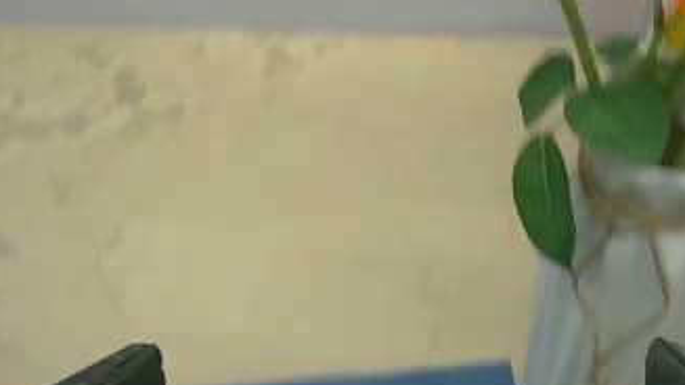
Relative to the jaws, the side-to-side position of the vase at pixel 660,229 is 9.3 cm right.
Only counting the approach direction, the vase at pixel 660,229 is forward of the fingertip plane by 12.0 cm.
